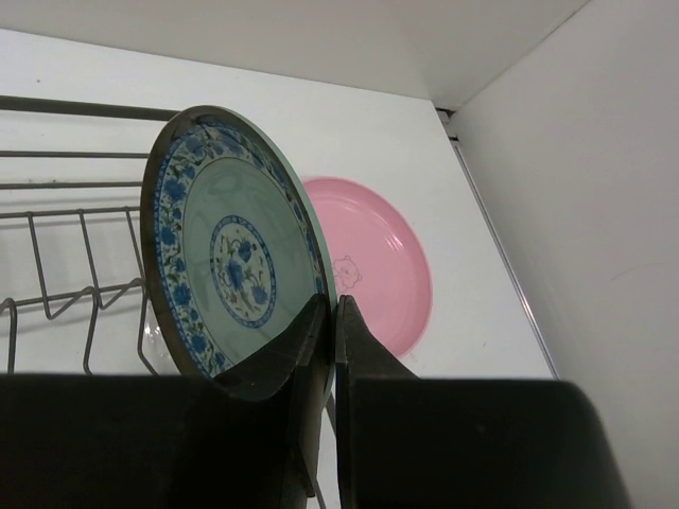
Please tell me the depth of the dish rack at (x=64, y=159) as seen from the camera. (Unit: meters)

Somewhere near 0.324 meters.

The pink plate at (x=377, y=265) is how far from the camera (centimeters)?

Depth: 46.1 centimeters.

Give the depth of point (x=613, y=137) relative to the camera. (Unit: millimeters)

The camera is 549 millimeters from point (x=613, y=137).

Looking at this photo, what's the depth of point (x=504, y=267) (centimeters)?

Maybe 60.8 centimeters.

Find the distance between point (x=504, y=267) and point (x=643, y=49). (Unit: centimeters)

I get 32.4 centimeters.

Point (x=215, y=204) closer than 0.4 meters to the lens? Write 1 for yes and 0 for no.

1

